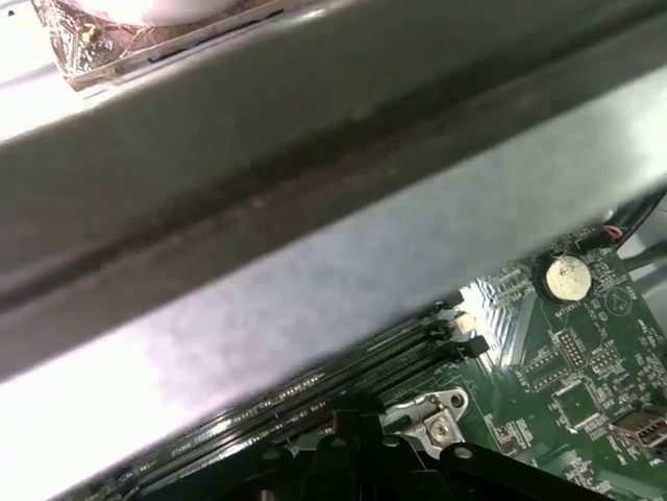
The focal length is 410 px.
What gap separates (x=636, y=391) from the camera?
0.176 metres

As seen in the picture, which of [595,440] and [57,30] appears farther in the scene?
[57,30]

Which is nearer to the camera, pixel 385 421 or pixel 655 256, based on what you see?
pixel 385 421

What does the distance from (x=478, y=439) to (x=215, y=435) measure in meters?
0.108

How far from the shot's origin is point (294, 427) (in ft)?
0.541

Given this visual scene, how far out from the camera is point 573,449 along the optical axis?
6.73 inches

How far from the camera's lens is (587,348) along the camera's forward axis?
17.8 centimetres

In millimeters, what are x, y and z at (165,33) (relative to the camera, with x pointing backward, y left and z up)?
(-205, 84, 111)

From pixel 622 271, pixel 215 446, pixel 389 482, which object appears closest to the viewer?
pixel 389 482

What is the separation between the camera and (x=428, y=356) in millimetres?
171

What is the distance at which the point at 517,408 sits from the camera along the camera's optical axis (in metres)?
0.172

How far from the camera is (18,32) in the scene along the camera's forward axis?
21.0 centimetres

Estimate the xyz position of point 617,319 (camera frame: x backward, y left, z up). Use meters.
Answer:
(-0.181, -0.126, -0.028)

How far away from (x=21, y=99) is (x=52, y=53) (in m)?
0.028

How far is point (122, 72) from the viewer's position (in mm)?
207

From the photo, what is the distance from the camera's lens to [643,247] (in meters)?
0.203

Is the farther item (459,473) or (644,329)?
(644,329)

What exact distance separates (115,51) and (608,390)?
279 mm

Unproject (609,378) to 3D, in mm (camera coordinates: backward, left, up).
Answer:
(-177, -119, -53)

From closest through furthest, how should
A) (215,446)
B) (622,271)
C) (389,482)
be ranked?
1. (389,482)
2. (215,446)
3. (622,271)

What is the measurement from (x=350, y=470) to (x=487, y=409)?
0.096 metres

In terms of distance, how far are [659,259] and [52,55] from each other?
31.7cm

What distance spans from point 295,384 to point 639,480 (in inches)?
5.88
